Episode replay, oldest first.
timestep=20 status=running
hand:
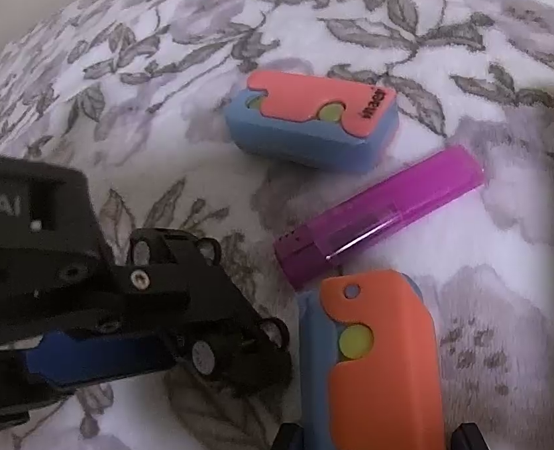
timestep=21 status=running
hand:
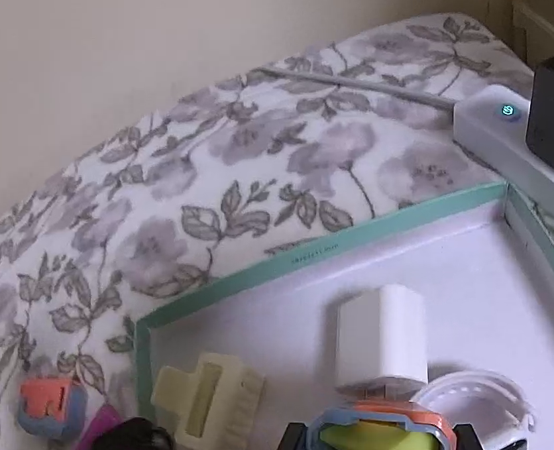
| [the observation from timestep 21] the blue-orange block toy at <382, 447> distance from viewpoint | 0.087 meters |
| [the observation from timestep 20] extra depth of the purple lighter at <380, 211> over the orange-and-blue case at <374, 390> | 0.039 meters |
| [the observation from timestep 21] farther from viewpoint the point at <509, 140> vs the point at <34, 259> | the point at <34, 259> |
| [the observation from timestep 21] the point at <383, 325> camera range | 0.176 meters |
